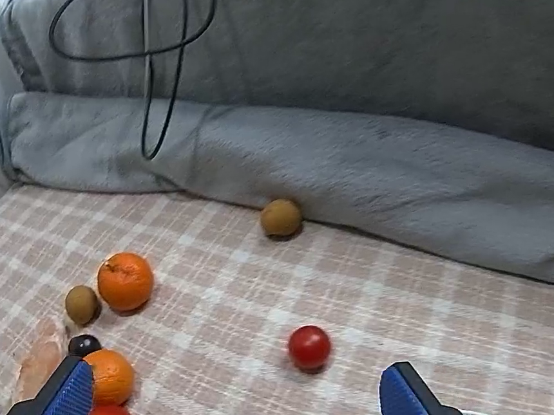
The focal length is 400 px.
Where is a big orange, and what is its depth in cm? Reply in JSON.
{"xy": [125, 275], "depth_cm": 26.2}
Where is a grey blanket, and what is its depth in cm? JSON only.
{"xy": [469, 197], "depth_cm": 23.5}
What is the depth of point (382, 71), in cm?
24.0
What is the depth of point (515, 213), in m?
0.222
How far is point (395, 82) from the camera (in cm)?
24.2
